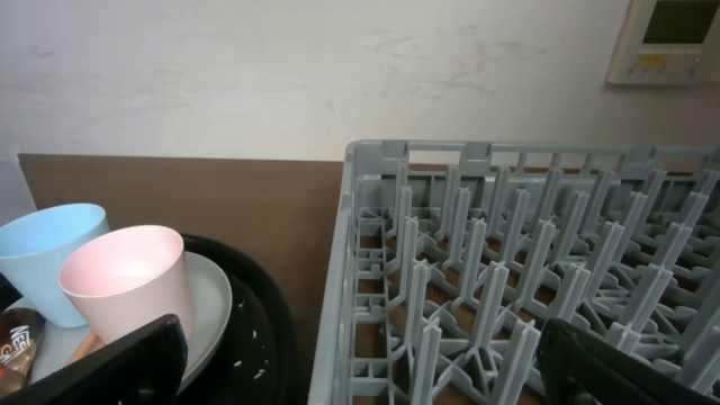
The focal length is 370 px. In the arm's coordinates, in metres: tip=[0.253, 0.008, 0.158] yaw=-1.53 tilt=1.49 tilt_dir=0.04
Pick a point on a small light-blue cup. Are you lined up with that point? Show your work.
Small light-blue cup: pixel (45, 253)
Where the gripper would land if lowered vertically: below the image
Offset right in the image ≈ -0.222 m
Offset up in the image ≈ 0.137 m
Image right, in the arm's axes = (cos(yaw), sin(yaw)) = (cos(-1.53), sin(-1.53)) = (0.041, -0.999)
Image up, in the arm's axes = (-sin(yaw), cos(yaw)) = (0.999, 0.041)
Move = offset right × image right + offset up × image up = -0.222 × (0.041, -0.999) + 0.137 × (0.999, 0.041) = (0.128, 0.227) m
Target = tip + move = (0.253, 0.008) + (0.128, 0.227) = (0.381, 0.235) m
Distance to move = √(0.128² + 0.227²) = 0.261 m
Lined up (within 0.02 m)? 0.261 ≥ 0.02, so no
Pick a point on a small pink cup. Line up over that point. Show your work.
Small pink cup: pixel (124, 276)
Where the gripper would land if lowered vertically: below the image
Offset right in the image ≈ -0.183 m
Offset up in the image ≈ 0.152 m
Image right, in the arm's axes = (cos(yaw), sin(yaw)) = (cos(-1.53), sin(-1.53)) = (0.041, -0.999)
Image up, in the arm's axes = (-sin(yaw), cos(yaw)) = (0.999, 0.041)
Move = offset right × image right + offset up × image up = -0.183 × (0.041, -0.999) + 0.152 × (0.999, 0.041) = (0.144, 0.189) m
Target = tip + move = (0.253, 0.008) + (0.144, 0.189) = (0.397, 0.197) m
Distance to move = √(0.144² + 0.189²) = 0.238 m
Already lined up (within 0.02 m)? 0.238 ≥ 0.02, so no
